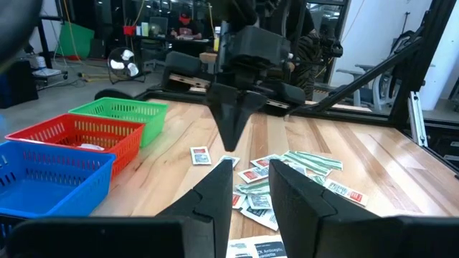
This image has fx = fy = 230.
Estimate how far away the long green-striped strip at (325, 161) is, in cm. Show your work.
Actual size ≈ 8.2 cm
Opposite edges: (298, 155), (342, 166)
Apparent size = √((342 - 298)² + (166 - 155)²) = 45 px
Distance from the camera = focal length × actual size / apparent size = 230 × 8.2 / 45 = 41.9 cm
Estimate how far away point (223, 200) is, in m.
0.069
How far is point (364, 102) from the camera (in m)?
2.216
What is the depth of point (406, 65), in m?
0.598
